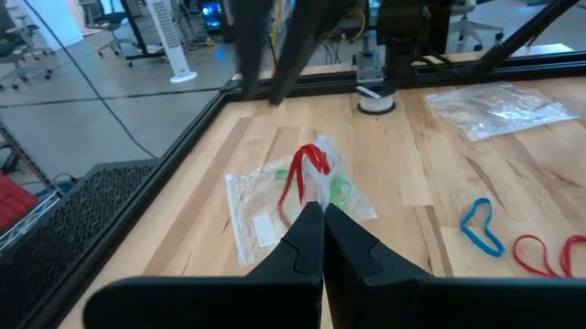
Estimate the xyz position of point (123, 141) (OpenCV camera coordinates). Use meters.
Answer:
(-1.298, -0.196, 2.221)

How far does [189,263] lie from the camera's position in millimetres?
312

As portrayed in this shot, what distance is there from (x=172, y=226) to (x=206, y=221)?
43 millimetres

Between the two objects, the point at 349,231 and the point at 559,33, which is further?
the point at 559,33

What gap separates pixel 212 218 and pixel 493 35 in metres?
3.382

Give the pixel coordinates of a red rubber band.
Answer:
(298, 158)

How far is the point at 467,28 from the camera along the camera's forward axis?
281.1cm

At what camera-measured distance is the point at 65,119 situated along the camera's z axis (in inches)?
109.37

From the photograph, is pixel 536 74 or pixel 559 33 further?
pixel 559 33

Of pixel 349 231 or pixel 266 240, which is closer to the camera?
pixel 349 231

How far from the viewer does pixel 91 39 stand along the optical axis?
439.1 cm

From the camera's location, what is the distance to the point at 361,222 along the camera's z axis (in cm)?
32.2

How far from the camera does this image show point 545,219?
290mm

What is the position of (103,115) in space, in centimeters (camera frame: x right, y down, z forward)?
(-176.7, -47.5, 270.2)

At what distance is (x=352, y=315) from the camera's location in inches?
2.57

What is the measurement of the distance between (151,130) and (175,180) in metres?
2.103

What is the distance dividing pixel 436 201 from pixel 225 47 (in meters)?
4.162

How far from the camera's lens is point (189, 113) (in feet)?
8.047
